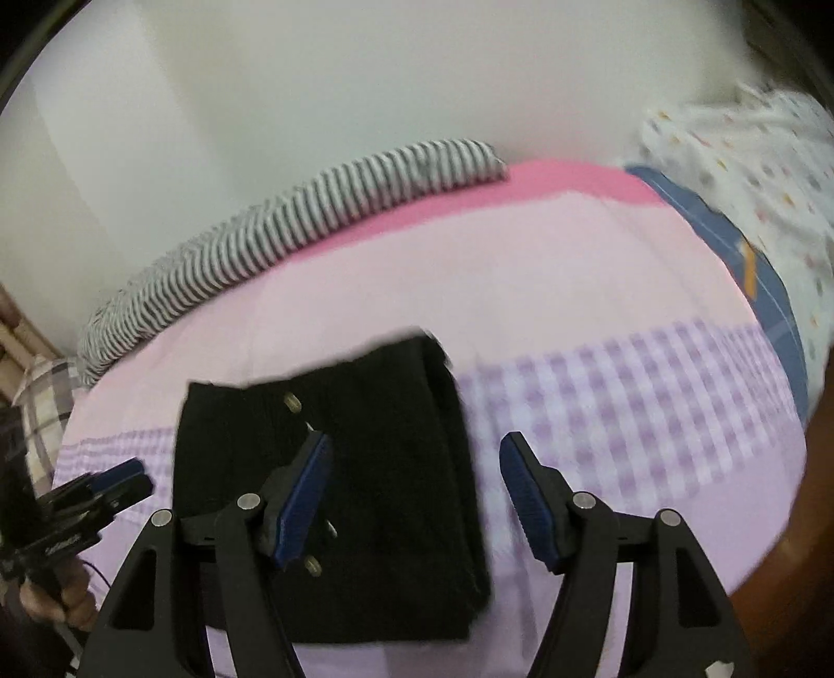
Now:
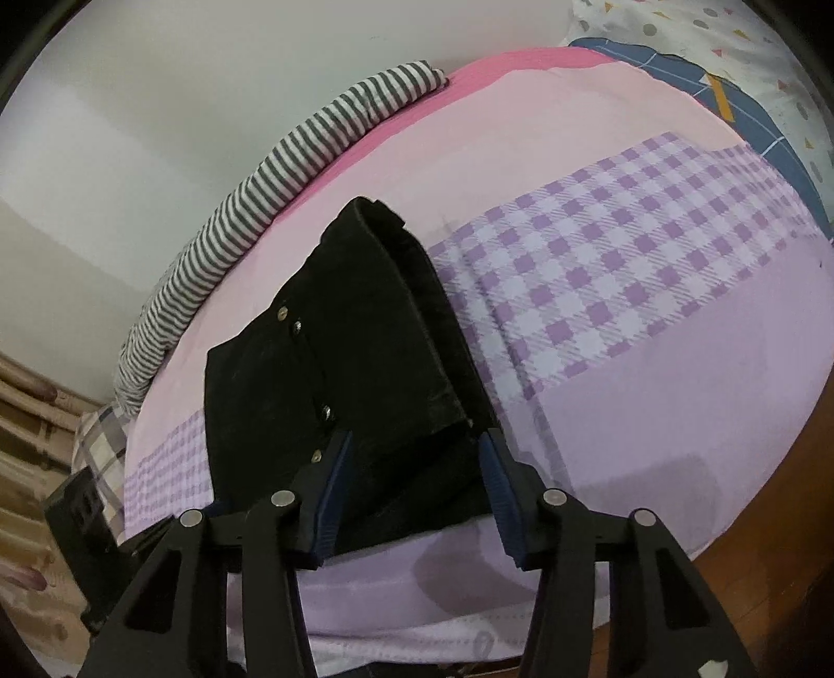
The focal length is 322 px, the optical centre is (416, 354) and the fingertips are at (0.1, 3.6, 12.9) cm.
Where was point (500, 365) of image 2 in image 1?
[499, 523]
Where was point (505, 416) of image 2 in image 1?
[493, 568]
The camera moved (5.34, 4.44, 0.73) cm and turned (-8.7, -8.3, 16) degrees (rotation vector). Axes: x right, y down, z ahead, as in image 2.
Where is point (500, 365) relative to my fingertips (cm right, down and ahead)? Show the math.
Match in image 1: (499, 523)
Lens distortion: too large to triangulate
Depth by eye ≈ 16.8 cm
Right of the camera = (x - centre x) × depth / focal length = (500 - 416) × 16.8 / 322 = 4.4 cm
Down from the camera = (y - centre y) × depth / focal length = (365 - 354) × 16.8 / 322 = 0.6 cm
From the fingertips = (right, down, depth) - fingertips = (4.4, 0.6, 16.8) - (0.1, 3.6, 12.9) = (4.3, -3.0, 3.9) cm
Between the fingers? no
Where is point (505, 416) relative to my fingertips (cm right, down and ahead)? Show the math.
Match in image 1: (493, 568)
Lens distortion: too large to triangulate
Depth by eye ≈ 15.6 cm
Right of the camera ≈ 4.5 cm
Down from the camera ≈ 3.1 cm
From the fingertips = (right, down, depth) - fingertips = (4.5, 3.1, 15.6) - (0.1, 3.6, 12.9) = (4.4, -0.5, 2.7) cm
Between the fingers? no
